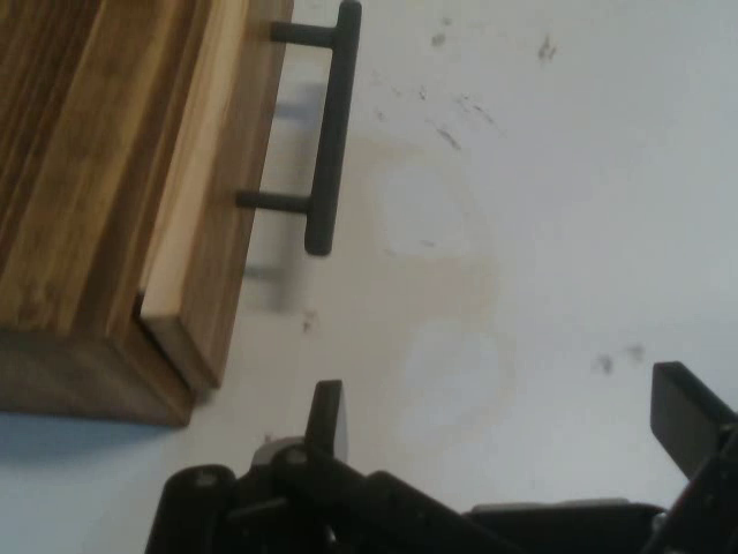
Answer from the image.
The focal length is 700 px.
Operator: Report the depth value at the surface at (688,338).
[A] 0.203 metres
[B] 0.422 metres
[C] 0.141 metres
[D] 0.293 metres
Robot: B
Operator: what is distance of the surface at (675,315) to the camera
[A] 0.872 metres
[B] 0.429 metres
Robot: B
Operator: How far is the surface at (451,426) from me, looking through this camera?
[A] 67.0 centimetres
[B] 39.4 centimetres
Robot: B
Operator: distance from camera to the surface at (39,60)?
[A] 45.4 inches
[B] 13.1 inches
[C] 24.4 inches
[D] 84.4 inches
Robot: B
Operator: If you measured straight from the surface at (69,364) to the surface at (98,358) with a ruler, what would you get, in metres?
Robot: 0.018 metres.
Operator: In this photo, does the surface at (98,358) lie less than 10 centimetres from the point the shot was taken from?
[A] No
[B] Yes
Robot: A
